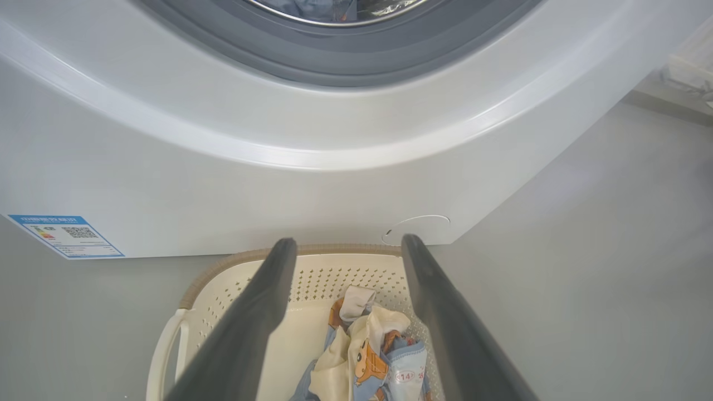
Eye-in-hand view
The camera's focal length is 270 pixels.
The range offset of point (428, 120) beyond point (487, 67) is 0.04 metres.
As the crow flies, point (338, 298) to point (99, 249) is 0.31 metres.
The photo places point (99, 249) at a depth of 0.33 metres.
Between point (60, 25) and point (390, 103), the distance is 0.22 metres.
